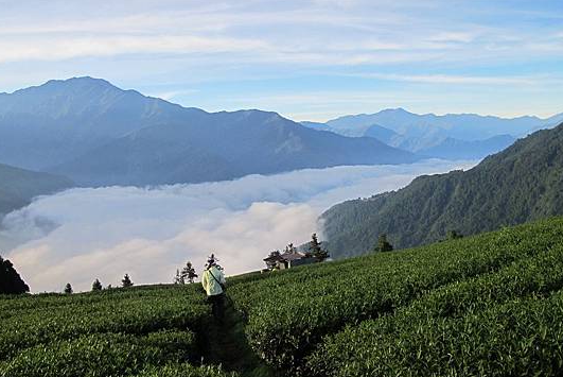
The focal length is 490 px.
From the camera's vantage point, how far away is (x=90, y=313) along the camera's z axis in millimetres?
20299

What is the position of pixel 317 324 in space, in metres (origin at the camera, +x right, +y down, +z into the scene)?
(0.95, 3.60, 13.12)

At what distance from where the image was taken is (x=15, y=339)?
14.6m

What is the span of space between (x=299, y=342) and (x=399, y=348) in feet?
14.4

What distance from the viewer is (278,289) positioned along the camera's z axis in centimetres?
2243

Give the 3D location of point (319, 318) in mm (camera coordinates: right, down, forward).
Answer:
(1036, 3522, 13450)

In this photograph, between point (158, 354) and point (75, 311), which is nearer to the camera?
point (158, 354)

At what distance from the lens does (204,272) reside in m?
22.2

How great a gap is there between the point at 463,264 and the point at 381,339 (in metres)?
8.79

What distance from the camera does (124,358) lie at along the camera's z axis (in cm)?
1143

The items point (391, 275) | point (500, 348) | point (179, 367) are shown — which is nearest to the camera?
point (500, 348)

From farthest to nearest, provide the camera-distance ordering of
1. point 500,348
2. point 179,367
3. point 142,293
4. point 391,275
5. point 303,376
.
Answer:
point 142,293 → point 391,275 → point 303,376 → point 179,367 → point 500,348

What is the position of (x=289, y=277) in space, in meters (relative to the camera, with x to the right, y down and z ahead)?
(0.51, 5.36, 29.70)

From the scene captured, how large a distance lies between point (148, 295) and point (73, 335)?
45.5ft

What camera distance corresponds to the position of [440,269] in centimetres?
1771

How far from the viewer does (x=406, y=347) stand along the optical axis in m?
9.21

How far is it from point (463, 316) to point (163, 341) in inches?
321

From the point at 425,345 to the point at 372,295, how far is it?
5.86 metres

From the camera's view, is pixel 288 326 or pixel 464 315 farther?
pixel 288 326

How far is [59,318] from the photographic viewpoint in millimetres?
18834

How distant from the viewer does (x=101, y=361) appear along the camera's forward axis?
36.5ft

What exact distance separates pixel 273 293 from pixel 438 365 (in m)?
13.4

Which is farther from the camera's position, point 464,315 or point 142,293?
point 142,293
